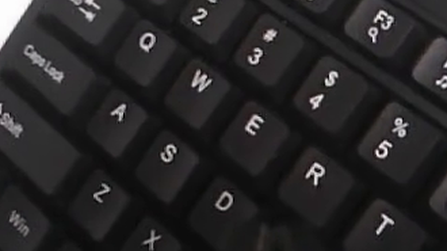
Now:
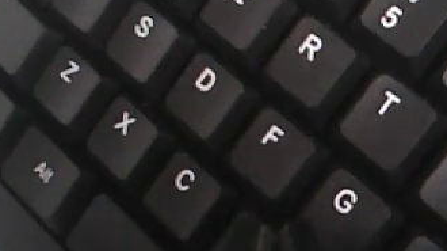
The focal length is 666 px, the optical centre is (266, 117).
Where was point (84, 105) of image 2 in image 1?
[115, 222]
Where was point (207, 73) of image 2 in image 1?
[225, 195]
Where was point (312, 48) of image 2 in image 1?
[316, 174]
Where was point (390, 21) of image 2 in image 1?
[383, 152]
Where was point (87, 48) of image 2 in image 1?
[117, 171]
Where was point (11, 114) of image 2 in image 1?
[47, 231]
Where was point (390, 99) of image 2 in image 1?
[385, 221]
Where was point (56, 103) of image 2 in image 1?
[89, 221]
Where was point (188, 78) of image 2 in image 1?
[209, 199]
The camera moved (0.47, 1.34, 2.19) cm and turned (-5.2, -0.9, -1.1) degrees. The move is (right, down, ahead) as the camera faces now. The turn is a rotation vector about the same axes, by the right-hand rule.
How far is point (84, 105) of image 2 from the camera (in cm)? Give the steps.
In image 1: (115, 222)
Lens distortion: small
Corrected for the turn = (115, 222) rotated by (5.2, 0.9, 1.1) degrees = (126, 158)
Shift in y = 158 − 105 = 53 px
Pixels from centre = 158 − 117 = 41 px
Depth = (focal length × move down − pixels from centre × move ahead) / shift = (666 × 1.34 − 41 × 2.19) / 53 = (892.44 − 89.79) / 53 = 802.65 / 53 = 15.1 cm
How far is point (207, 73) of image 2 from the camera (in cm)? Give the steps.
In image 1: (225, 195)
Lens distortion: small
Corrected for the turn = (225, 195) rotated by (5.2, 0.9, 1.1) degrees = (235, 133)
Shift in y = 133 − 73 = 60 px
Pixels from centre = 133 − 117 = 16 px
Depth = (focal length × move down − pixels from centre × move ahead) / shift = (666 × 1.34 − 16 × 2.19) / 60 = (892.44 − 35.04) / 60 = 857.4 / 60 = 14.3 cm
